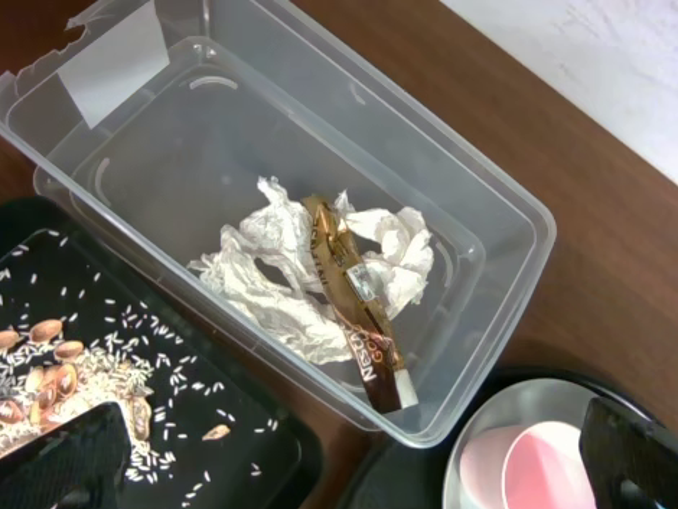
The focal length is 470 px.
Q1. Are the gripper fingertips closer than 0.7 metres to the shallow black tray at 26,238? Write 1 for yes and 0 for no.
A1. 1

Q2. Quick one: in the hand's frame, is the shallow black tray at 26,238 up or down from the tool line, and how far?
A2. 0.058 metres down

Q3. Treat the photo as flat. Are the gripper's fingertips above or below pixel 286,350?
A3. below

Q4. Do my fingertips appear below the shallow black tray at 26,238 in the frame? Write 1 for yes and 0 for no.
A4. 1

